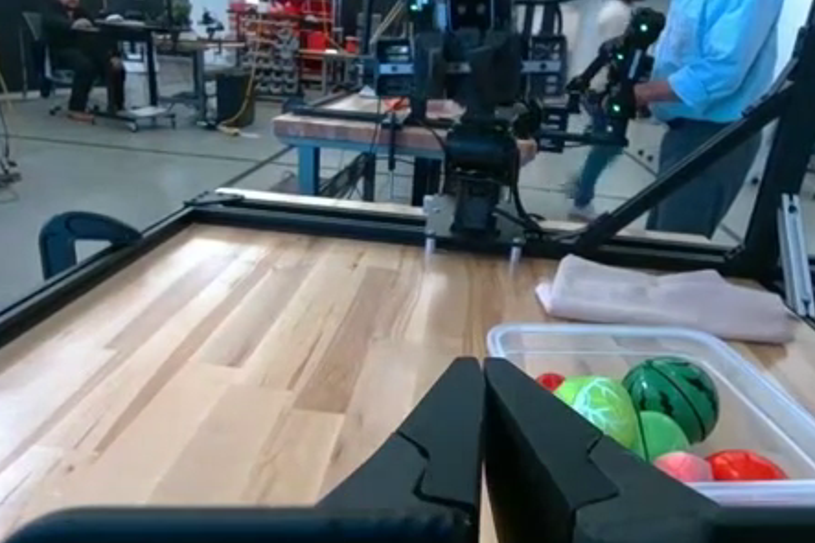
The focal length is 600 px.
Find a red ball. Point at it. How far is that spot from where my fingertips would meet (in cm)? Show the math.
Where the fingertips would meet: at (492, 389), depth ≈ 11.0 cm
Red ball: at (736, 464), depth ≈ 31.5 cm
Forward = object depth − fingertip depth = 31.5 − 11.0 = 20.5 cm
Right of the fingertips ≈ 14.9 cm
Down from the fingertips ≈ 7.6 cm
Distance = √(forward² + right² + down²) = √(20.5² + 14.9² + 7.6²) = 26.5 cm
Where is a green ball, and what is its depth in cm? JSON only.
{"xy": [666, 381], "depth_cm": 37.6}
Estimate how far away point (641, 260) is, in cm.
76.8
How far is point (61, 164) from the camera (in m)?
3.88
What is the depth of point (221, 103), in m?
4.73
